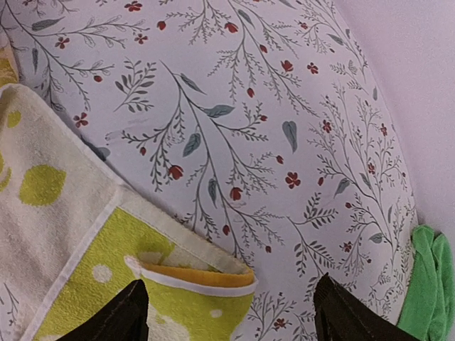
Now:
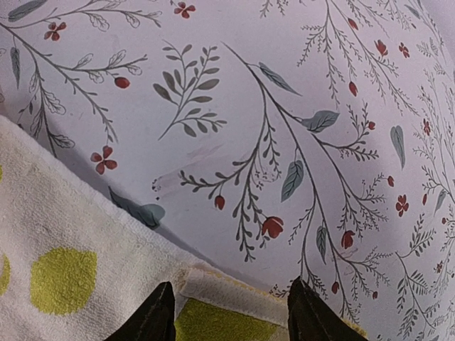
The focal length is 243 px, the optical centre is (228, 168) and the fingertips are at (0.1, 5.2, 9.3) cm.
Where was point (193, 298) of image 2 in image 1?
[119, 207]
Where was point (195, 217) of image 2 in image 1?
[127, 158]
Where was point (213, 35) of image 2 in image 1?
[155, 55]
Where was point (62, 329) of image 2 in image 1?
[33, 217]
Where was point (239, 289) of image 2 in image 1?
[150, 209]
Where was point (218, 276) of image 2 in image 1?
[136, 196]
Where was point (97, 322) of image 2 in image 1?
[56, 216]
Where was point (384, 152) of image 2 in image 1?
[274, 137]
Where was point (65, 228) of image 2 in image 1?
[51, 154]
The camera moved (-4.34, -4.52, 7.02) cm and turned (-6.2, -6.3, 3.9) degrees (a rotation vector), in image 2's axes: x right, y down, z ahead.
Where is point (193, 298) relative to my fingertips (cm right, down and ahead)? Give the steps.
Match in image 1: (119, 207)
Lens distortion: too large to triangulate
Estimated depth ≈ 10.0 cm
Right of the camera ≈ -1.6 cm
Down from the camera ≈ 6.0 cm
Offset = (right, down, depth) - fingertips = (-1.6, 6.0, 10.0) - (0.1, 5.2, 9.3) = (-1.7, 0.8, 0.7) cm
Would the fingertips close on that exact spot? yes
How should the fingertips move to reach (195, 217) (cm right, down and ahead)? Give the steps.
Match in image 1: (127, 158)
Lens distortion: small
With the camera's turn undone = (127, 158) rotated by (6.2, 6.3, -3.9) degrees = (155, 138)
Disparity in y = 138 - 217 = -79 px
Pixels from centre = 138 - 168 = -30 px
Depth = (focal length * move down - pixels from centre * move ahead) / disparity = (243 * (-4.52) - (-30) * 7.02) / (-79) = (-1098.36 - (-210.6)) / (-79) = -887.76 / (-79) = 11.2 cm
Right of the camera = (x - centre x) * depth / focal length = (195 - 228) * 11.2 / 243 = -1.5 cm
Down from the camera = (y - centre y) * depth / focal length = (217 - 168) * 11.2 / 243 = 2.3 cm
Offset = (right, down, depth) - fingertips = (-1.5, 2.3, 11.2) - (0.1, 5.2, 9.3) = (-1.6, -2.9, 1.9) cm
Would the fingertips close on that exact spot? no
